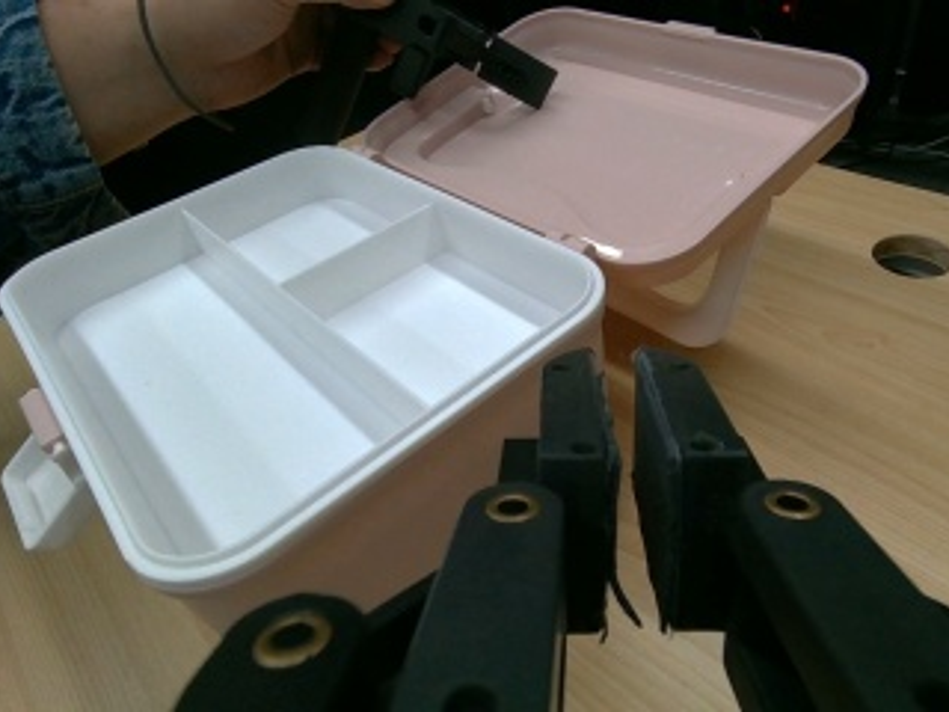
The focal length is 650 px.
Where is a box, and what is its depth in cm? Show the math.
Pixel: (289, 339)
Endpoints: (19, 525), (848, 115)
Span in the image = sqrt((848 - 19)**2 + (525 - 115)**2) = 925 px
Real span ~ 35.4 cm
Depth = focal length * real span / span in the image = 650 * 35.4 / 925 = 24.9 cm
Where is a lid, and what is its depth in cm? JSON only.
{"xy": [692, 114], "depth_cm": 33.8}
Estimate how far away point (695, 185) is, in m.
0.296
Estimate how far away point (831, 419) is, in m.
0.323
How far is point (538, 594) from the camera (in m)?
0.055
